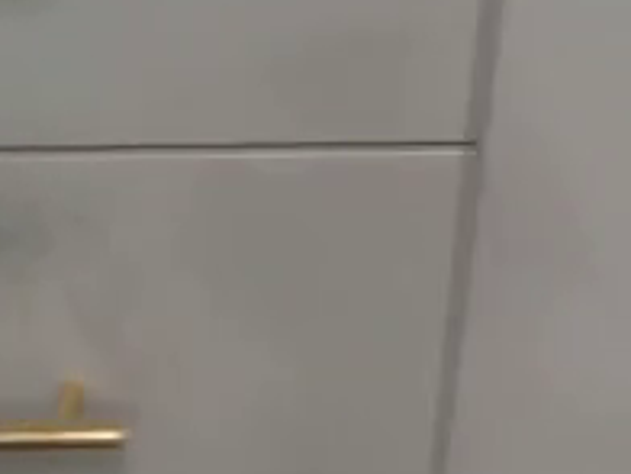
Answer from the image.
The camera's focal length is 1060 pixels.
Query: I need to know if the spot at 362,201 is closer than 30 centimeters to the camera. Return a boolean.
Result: false
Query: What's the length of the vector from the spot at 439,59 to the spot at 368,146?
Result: 4.0 centimeters
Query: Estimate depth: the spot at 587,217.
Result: 38.8 centimeters
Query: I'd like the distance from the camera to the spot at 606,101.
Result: 35.8 centimeters
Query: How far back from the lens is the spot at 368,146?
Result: 36.6 centimeters
